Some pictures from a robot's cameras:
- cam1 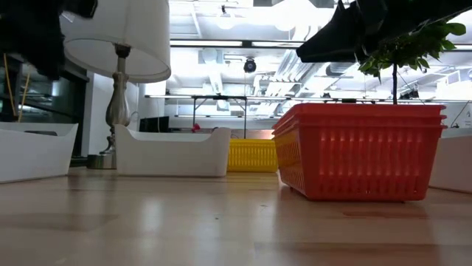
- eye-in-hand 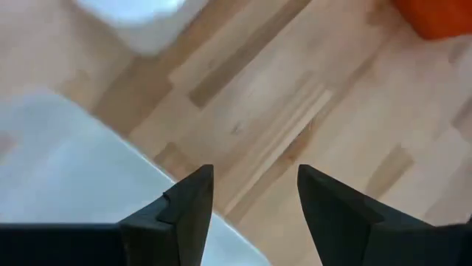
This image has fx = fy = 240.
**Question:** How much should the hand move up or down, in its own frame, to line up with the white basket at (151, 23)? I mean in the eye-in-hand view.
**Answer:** Approximately 7.7 centimeters up.

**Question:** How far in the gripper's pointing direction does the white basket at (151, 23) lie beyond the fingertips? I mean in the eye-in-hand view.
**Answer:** It's 15.1 centimeters.

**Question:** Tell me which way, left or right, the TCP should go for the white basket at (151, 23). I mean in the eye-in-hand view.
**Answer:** I'm going with left.

